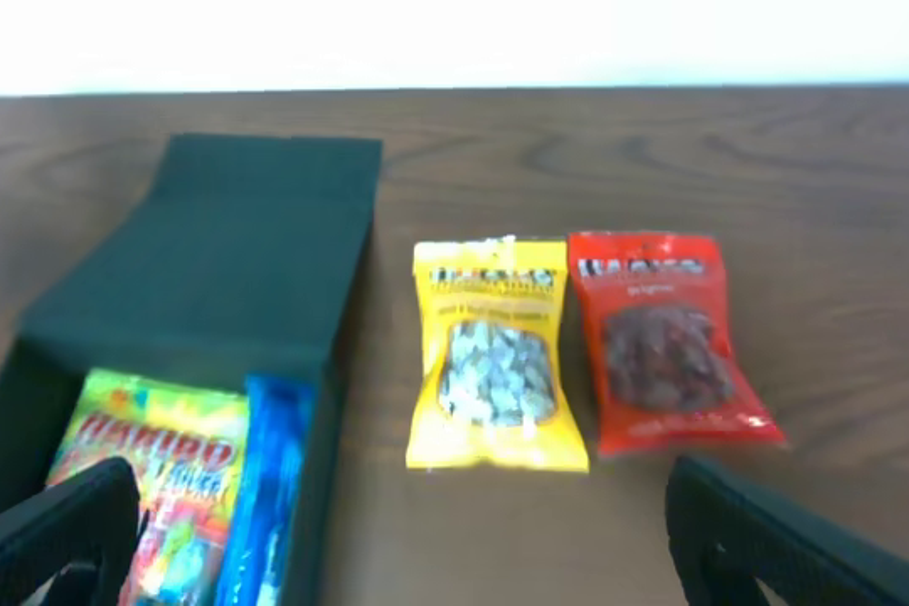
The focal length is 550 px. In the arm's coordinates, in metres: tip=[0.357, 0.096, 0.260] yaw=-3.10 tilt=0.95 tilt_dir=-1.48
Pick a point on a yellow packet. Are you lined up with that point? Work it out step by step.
Yellow packet: pixel (497, 352)
Going straight down, the gripper lands at: (424, 581)
Gap right in the image ≈ 0.052 m
Gap up in the image ≈ 0.137 m
Image right, in the arm's axes = (cos(yaw), sin(yaw)) = (cos(-3.10), sin(-3.10)) = (-0.999, -0.042)
Image up, in the arm's axes = (-sin(yaw), cos(yaw)) = (0.042, -0.999)
Move = gap right × image right + gap up × image up = 0.052 × (-0.999, -0.042) + 0.137 × (0.042, -0.999) = (-0.046, -0.139) m
Goal = tip + move = (0.357, 0.096) + (-0.046, -0.139) = (0.311, -0.043) m
Distance to move = √((-0.046)² + (-0.139)²) = 0.146 m
Lined up (within 0.02 m)? 0.146 ≥ 0.02, so no
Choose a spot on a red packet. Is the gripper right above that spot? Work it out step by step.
Red packet: pixel (665, 344)
Going straight down, the gripper lands at: (424, 581)
Gap right in the image ≈ 0.164 m
Gap up in the image ≈ 0.140 m
Image right, in the arm's axes = (cos(yaw), sin(yaw)) = (cos(-3.10), sin(-3.10)) = (-0.999, -0.042)
Image up, in the arm's axes = (-sin(yaw), cos(yaw)) = (0.042, -0.999)
Move = gap right × image right + gap up × image up = 0.164 × (-0.999, -0.042) + 0.140 × (0.042, -0.999) = (-0.158, -0.147) m
Goal = tip + move = (0.357, 0.096) + (-0.158, -0.147) = (0.199, -0.051) m
Distance to move = √((-0.158)² + (-0.147)²) = 0.216 m
Lined up (within 0.02 m)? 0.216 ≥ 0.02, so no
